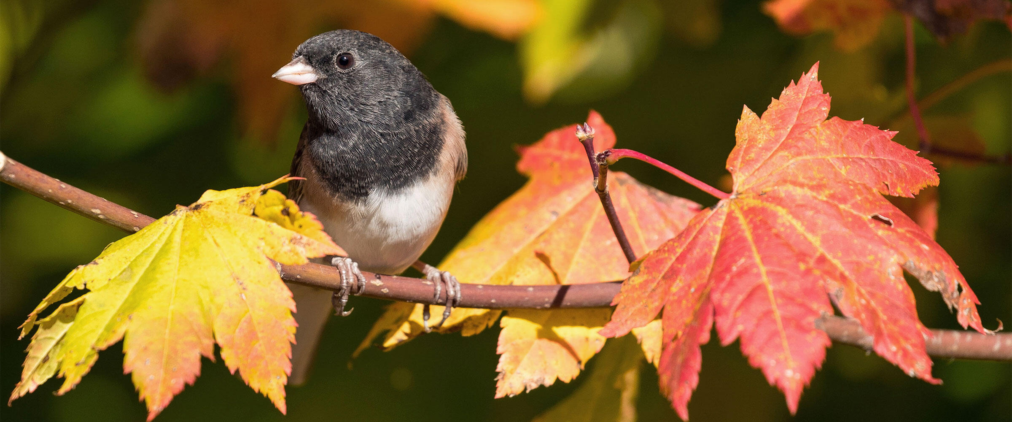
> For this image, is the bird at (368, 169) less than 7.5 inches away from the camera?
No
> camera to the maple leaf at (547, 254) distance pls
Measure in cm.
28.1
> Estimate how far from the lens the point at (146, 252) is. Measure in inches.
8.6
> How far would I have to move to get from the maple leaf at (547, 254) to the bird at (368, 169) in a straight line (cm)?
6.5
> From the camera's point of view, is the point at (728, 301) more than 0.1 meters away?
Yes
